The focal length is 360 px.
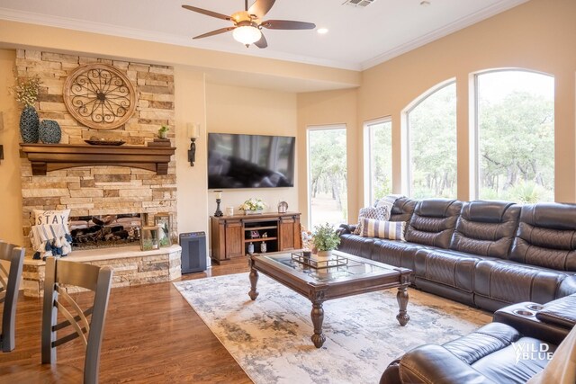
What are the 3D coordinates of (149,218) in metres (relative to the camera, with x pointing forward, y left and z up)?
(5.14, 1.98, -0.39)

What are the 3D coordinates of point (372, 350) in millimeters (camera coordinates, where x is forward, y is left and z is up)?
(2758, -648, -1219)

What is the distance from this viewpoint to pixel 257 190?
6.79m

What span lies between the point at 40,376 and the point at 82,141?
13.2ft

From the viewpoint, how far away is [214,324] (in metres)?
3.33

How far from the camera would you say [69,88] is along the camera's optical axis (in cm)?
471

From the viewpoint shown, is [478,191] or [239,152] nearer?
[478,191]

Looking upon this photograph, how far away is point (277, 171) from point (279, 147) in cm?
45

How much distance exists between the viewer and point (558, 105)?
3834 mm

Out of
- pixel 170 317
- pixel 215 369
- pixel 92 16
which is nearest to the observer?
pixel 215 369

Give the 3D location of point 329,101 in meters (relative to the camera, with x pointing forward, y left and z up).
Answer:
(6.87, -0.80, 1.74)

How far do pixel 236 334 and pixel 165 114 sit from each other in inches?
137

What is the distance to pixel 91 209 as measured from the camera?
485 centimetres

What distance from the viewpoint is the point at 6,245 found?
184 centimetres

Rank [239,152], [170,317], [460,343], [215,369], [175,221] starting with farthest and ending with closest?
1. [239,152]
2. [175,221]
3. [170,317]
4. [215,369]
5. [460,343]

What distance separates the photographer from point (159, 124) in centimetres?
521

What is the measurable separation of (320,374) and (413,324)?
3.94 feet

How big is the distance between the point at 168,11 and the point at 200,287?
3377 mm

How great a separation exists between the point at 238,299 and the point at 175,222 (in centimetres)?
189

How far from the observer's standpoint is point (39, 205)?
4613mm

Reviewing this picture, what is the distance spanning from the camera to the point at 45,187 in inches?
182

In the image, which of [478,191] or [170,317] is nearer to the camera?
[170,317]

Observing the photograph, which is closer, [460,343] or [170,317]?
[460,343]
